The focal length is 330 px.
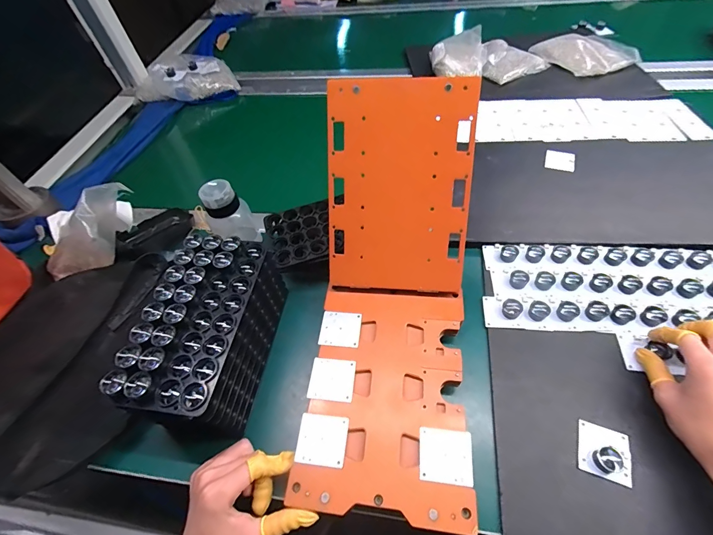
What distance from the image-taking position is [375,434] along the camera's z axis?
331 millimetres

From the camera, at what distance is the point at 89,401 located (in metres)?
0.386

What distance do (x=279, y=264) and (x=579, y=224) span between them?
436 mm

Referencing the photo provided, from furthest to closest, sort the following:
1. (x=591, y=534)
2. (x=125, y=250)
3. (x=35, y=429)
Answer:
(x=125, y=250) → (x=35, y=429) → (x=591, y=534)

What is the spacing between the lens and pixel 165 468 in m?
0.359

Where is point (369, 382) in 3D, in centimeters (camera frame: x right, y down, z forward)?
(1.4, 12.4, 36.2)

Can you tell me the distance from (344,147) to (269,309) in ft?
0.702

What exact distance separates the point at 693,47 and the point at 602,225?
93.6 cm

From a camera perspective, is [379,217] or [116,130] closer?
[379,217]

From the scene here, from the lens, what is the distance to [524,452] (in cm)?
33.9

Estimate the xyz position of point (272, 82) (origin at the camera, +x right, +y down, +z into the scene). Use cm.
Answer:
(-21.8, -48.1, 86.8)

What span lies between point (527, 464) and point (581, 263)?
0.273m

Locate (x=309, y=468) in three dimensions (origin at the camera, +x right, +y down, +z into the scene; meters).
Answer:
(-0.044, 0.191, 0.317)

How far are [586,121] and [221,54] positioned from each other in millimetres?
1006

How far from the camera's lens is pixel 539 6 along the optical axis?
1073mm

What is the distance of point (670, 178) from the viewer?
0.516 meters

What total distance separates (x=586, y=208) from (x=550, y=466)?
14.62 inches

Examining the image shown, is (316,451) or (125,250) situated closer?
(316,451)

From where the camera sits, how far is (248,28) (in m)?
1.128

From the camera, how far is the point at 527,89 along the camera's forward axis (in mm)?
716

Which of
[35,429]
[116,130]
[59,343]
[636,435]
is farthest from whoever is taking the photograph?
[116,130]

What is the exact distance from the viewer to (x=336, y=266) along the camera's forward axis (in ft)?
1.363

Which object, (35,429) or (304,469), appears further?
(35,429)
